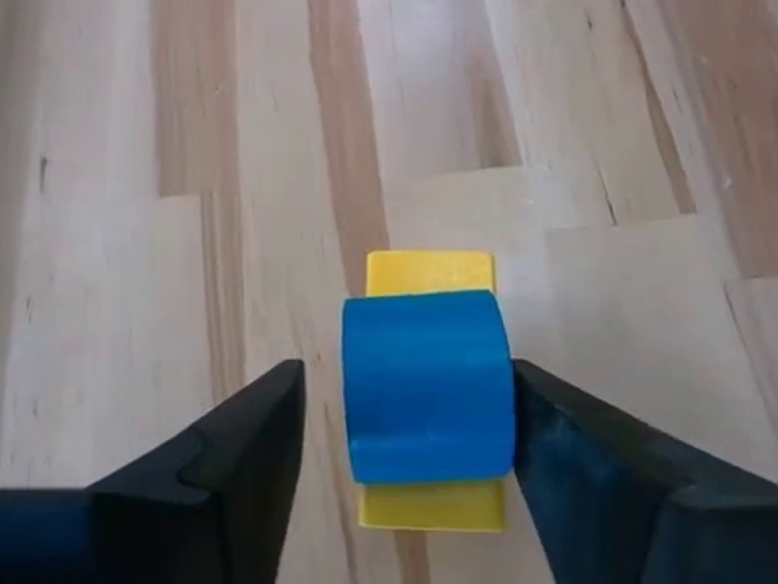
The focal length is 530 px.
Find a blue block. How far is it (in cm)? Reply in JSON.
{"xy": [427, 388], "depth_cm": 8.6}
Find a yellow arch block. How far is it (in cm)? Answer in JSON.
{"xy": [432, 269], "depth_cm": 11.1}
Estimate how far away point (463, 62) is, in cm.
16.3
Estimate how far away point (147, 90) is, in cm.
16.8
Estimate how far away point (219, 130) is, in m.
0.162
